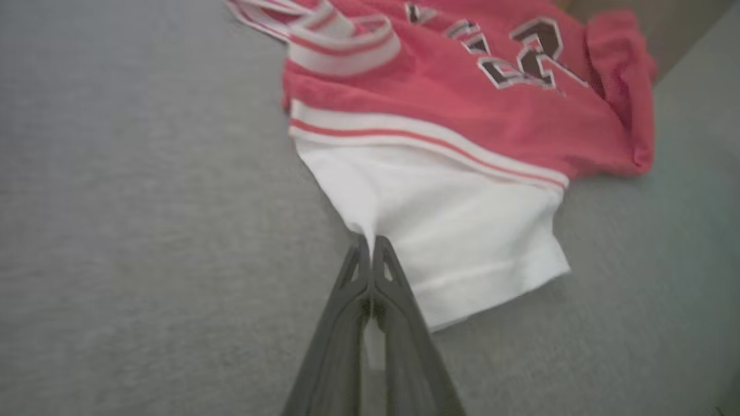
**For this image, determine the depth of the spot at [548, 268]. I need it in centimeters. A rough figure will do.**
14 cm

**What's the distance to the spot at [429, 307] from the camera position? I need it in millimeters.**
114 mm

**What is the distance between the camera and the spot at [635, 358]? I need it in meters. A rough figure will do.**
0.14 m

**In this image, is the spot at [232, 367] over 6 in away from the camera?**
no

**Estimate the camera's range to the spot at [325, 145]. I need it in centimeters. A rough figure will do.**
14 cm

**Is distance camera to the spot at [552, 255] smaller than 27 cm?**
yes

